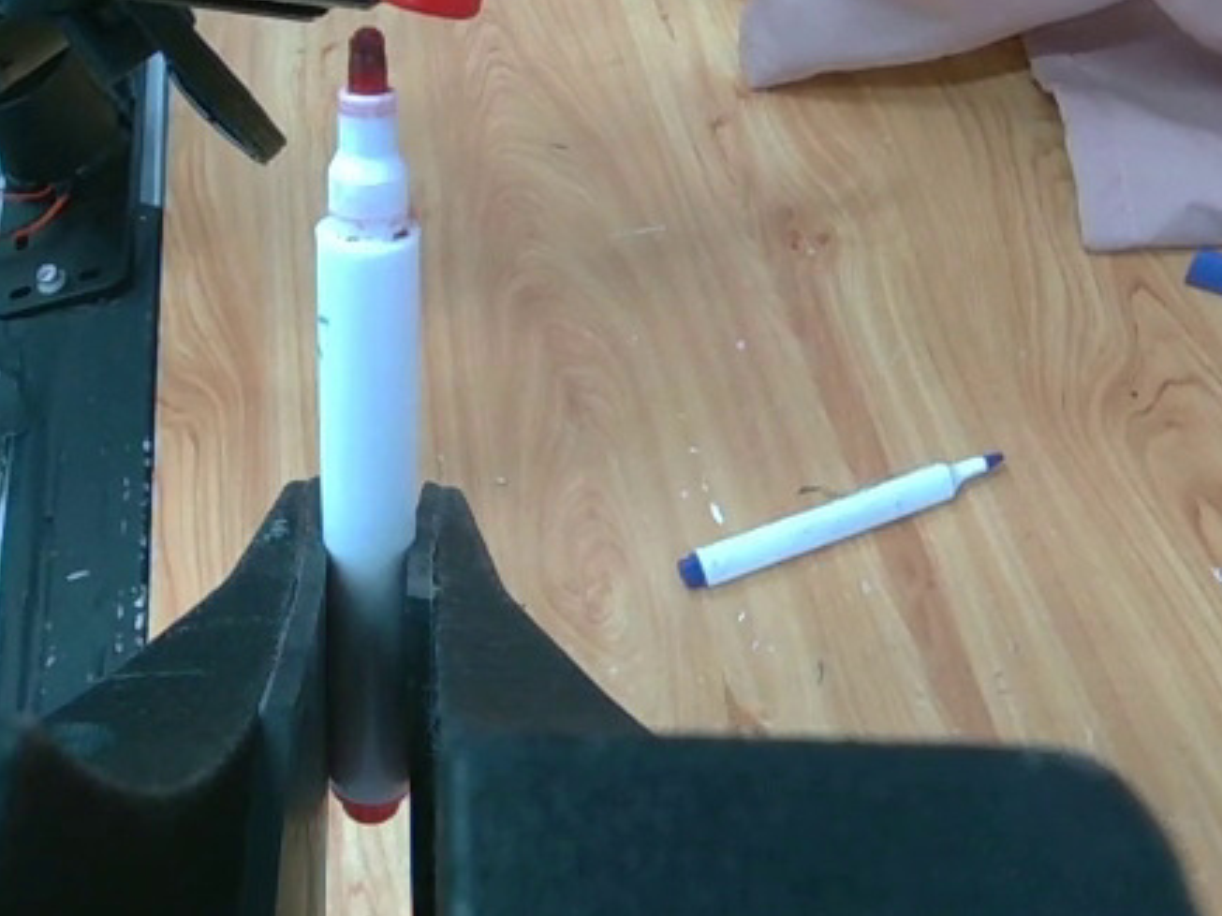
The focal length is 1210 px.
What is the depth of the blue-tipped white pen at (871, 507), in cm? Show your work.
Real span ≈ 11.1 cm
Edge pixels: (684, 576), (1001, 461)
Apparent span = sqrt((1001 - 684)^2 + (576 - 461)^2) = 337 px
Distance = focal length * real span / apparent span = 1210 * 11.1 / 337 = 39.9 cm
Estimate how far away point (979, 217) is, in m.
0.46
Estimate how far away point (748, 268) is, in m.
0.47
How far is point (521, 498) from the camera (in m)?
0.44
